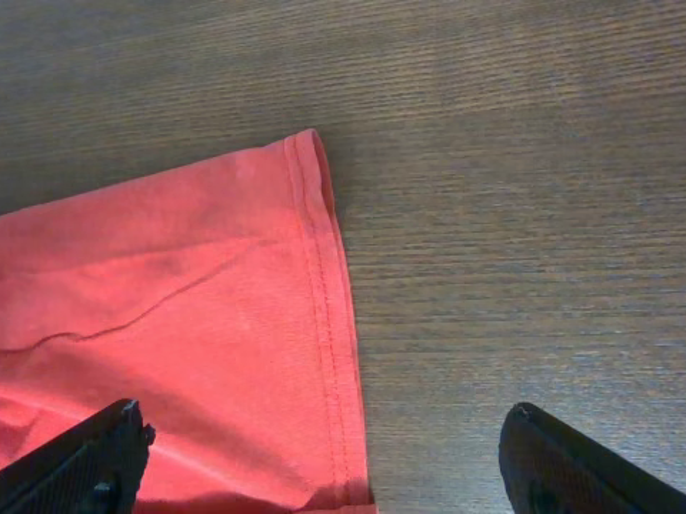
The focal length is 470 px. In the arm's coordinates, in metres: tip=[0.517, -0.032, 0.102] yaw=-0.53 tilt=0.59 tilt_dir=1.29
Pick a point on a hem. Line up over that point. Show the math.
Hem: pixel (322, 300)
Going straight down, the gripper lands at: (364, 371)
Gap right in the picture ≈ -0.018 m
Gap up in the picture ≈ 0.030 m
Picture right, in the arm's axes = (cos(yaw), sin(yaw)) = (cos(-0.53), sin(-0.53)) = (0.863, -0.506)
Picture up, in the arm's axes = (-sin(yaw), cos(yaw)) = (0.506, 0.863)
Move = gap right * picture right + gap up * picture up = -0.018 * (0.863, -0.506) + 0.030 * (0.506, 0.863) = (0.000, 0.035) m
Target = tip + move = (0.517, -0.032) + (0.000, 0.035) = (0.517, 0.003) m
Length of the move = sqrt(0.000^2 + 0.035^2) = 0.035 m
Lined up before moving (within 0.02 m)? 0.035 >= 0.02, so no
